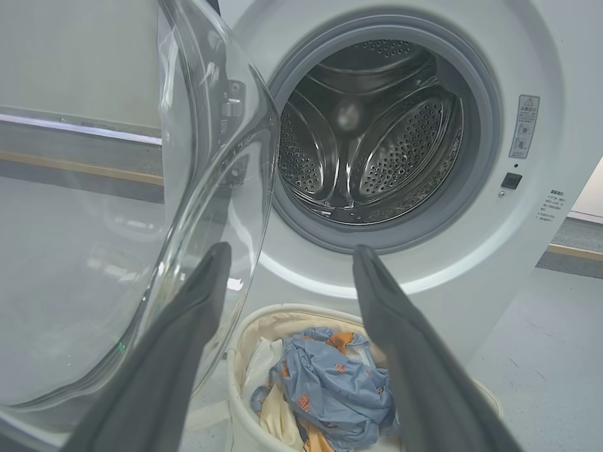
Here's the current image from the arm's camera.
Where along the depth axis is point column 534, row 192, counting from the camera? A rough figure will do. Around 41 centimetres
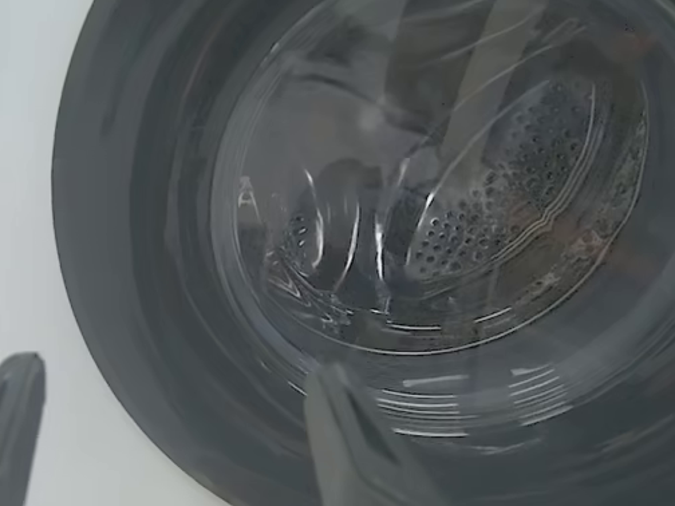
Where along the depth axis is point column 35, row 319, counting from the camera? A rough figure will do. Around 41 centimetres
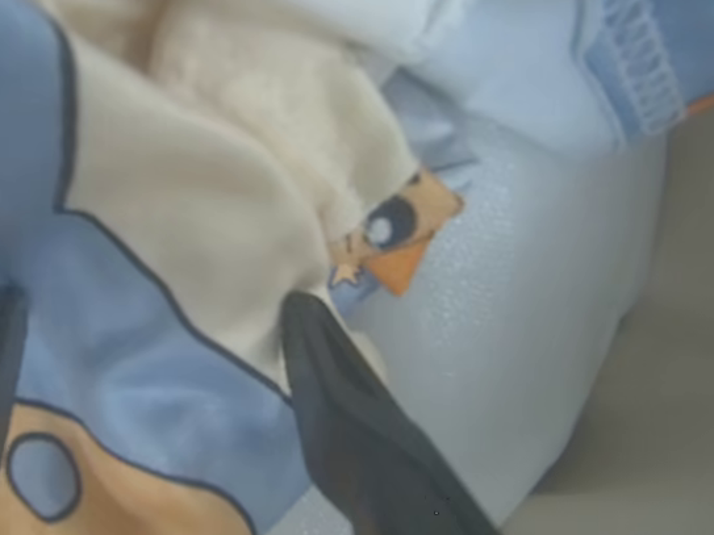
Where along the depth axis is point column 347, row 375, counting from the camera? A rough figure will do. Around 9 centimetres
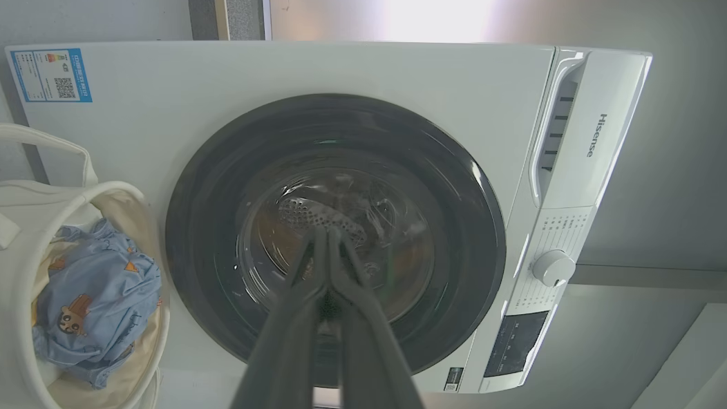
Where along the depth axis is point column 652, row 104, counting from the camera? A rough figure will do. Around 113 centimetres
